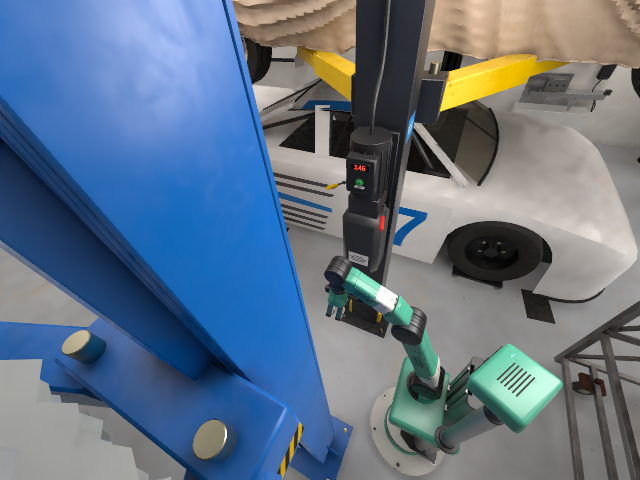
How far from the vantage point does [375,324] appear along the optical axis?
7.408 ft

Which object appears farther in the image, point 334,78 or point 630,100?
point 630,100

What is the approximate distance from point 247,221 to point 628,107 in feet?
18.68

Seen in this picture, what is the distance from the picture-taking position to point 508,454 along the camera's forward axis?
162.8 cm

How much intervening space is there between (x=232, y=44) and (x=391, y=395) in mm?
2149

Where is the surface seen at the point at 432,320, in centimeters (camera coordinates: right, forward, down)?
(97.0, 226.4, 69.4)

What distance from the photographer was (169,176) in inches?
8.18

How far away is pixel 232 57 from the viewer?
231 millimetres

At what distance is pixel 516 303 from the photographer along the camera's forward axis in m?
2.31

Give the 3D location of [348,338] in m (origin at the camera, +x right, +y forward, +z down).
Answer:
(0.240, 2.214, 0.831)

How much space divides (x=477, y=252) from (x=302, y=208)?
1720mm

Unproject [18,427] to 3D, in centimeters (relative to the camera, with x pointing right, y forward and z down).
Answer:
(-12.3, 10.7, 7.6)

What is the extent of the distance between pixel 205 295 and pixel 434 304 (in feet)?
8.00

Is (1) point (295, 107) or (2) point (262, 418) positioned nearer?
(2) point (262, 418)

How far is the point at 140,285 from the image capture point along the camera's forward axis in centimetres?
27.0

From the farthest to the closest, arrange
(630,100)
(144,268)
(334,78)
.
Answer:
(630,100), (334,78), (144,268)

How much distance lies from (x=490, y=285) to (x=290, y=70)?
17.339 feet

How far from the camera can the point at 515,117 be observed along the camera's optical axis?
2810mm

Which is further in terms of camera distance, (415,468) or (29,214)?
(415,468)

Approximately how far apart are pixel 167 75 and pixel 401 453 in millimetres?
2141

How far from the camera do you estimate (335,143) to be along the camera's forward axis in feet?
10.39

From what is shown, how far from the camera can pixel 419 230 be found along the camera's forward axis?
2320 millimetres

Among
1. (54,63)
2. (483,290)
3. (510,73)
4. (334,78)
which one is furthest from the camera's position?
(483,290)
